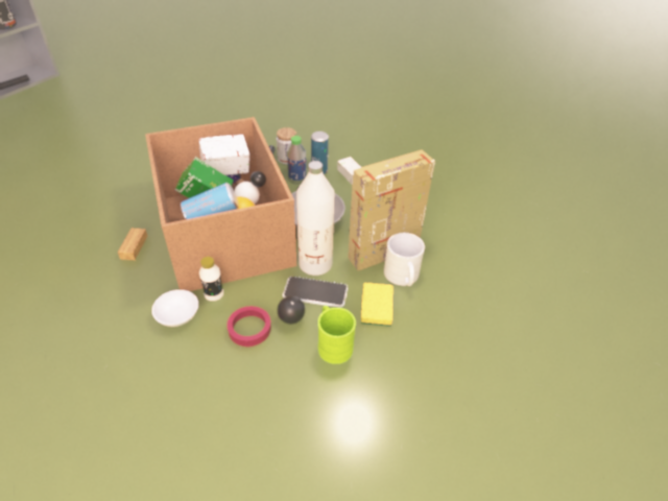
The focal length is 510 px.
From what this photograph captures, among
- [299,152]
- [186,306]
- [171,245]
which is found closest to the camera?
[171,245]

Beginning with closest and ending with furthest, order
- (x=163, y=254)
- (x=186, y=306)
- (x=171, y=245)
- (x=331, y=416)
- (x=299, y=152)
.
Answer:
1. (x=331, y=416)
2. (x=171, y=245)
3. (x=186, y=306)
4. (x=163, y=254)
5. (x=299, y=152)

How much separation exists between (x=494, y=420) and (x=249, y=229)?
678 millimetres

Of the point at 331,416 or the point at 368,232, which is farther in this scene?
the point at 368,232

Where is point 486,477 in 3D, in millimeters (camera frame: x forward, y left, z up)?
(951, -287, -426)

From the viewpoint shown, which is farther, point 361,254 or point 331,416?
point 361,254

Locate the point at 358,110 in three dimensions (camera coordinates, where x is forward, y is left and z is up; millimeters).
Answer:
(1940, -94, 537)

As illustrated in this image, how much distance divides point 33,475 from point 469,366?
0.888m

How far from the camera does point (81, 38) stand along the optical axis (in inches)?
93.13

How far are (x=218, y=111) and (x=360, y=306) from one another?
3.490 ft

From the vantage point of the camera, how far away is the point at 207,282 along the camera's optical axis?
1.198 metres

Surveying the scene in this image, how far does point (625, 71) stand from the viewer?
2245 mm

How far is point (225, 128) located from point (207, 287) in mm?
488

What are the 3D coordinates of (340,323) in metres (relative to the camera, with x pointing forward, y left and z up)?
(1.142, -0.015, -0.163)

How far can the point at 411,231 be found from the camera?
132.8 centimetres

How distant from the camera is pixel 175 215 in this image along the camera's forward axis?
146.6 cm

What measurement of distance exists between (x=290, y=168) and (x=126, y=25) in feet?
5.055

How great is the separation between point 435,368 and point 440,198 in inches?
24.24

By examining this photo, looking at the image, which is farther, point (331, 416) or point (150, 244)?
point (150, 244)

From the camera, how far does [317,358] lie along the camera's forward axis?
1.131m

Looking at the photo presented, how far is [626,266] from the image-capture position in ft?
4.473

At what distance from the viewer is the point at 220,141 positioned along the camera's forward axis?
1.373m

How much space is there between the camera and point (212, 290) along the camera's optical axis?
3.999 feet
